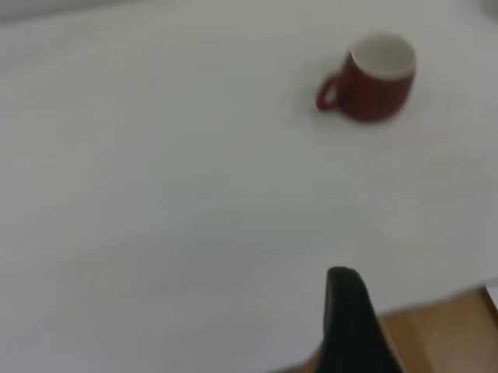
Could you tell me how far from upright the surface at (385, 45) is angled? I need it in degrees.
49°
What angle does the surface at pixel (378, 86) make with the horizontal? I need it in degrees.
88°
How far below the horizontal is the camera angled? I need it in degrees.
59°
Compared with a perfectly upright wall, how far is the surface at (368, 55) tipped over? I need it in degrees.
58°
